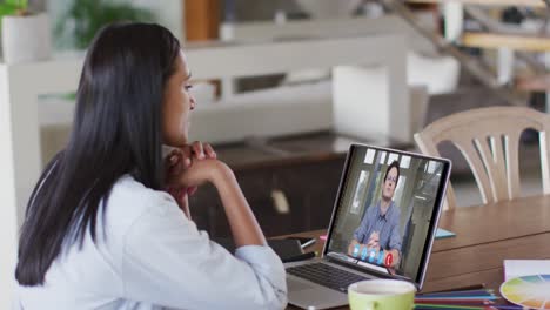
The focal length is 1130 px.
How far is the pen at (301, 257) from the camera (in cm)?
233.6
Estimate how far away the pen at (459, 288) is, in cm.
208.8
